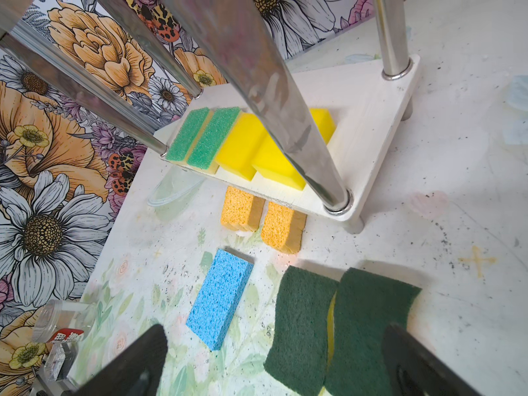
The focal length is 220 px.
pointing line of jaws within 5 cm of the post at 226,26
No

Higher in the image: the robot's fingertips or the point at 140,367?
The robot's fingertips

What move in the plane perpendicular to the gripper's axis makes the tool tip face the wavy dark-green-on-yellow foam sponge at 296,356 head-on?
3 cm right, then 14 cm down

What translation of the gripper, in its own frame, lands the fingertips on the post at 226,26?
2 cm left, then 11 cm up, then 6 cm forward

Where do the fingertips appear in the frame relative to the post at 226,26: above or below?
Below

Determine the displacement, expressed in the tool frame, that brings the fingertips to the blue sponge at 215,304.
8 cm left, then 17 cm down, then 17 cm forward

